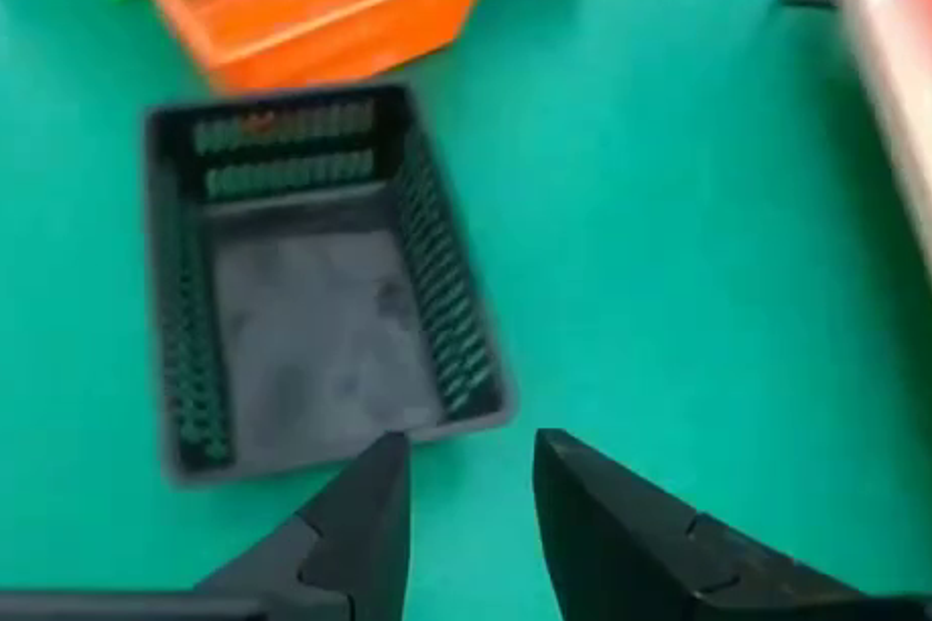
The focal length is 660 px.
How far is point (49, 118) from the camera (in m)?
0.321
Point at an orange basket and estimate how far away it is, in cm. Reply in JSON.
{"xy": [352, 23], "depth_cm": 29.4}
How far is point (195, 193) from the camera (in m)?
0.287
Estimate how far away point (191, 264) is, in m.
0.266
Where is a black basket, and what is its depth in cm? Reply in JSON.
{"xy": [329, 350], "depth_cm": 27.3}
